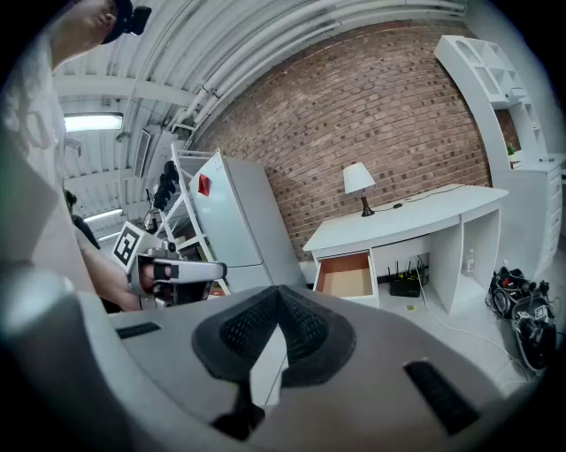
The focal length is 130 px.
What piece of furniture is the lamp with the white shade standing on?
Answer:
The lamp is standing on a white desk.
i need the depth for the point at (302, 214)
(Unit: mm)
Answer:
1335
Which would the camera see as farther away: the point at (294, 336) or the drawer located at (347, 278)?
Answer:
drawer located at (347, 278)
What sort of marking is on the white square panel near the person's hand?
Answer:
It has a bold black geometric marking, like a printed code.
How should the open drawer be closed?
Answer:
Push its front gently and evenly.
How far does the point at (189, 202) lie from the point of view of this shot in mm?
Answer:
1089
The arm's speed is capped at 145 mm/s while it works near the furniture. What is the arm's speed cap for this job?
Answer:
145 mm/s
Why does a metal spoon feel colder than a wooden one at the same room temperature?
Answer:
Metal conducts heat away from your hand faster than wood does.
